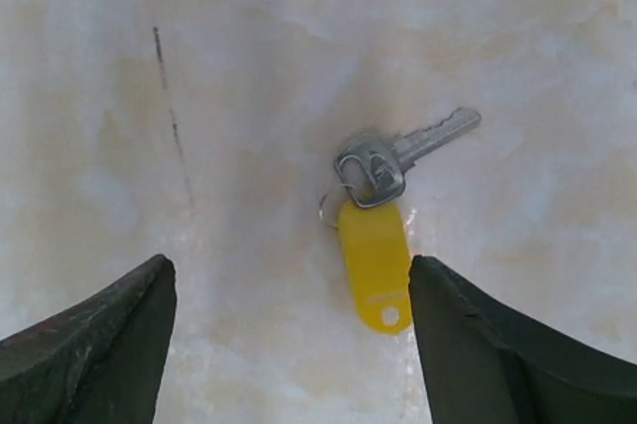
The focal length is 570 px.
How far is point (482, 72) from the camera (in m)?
0.195
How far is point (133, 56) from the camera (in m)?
0.195
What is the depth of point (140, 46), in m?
0.194
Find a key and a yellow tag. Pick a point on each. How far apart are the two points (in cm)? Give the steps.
Key: pixel (373, 166), depth ≈ 19.7 cm
Yellow tag: pixel (373, 234), depth ≈ 19.4 cm
Difference across the image ≈ 2.4 cm
Depth difference = 19.7 - 19.4 = 0.3 cm
Distance = √(difference across the image² + depth difference²) = √(2.4² + 0.3²) = 2.4 cm
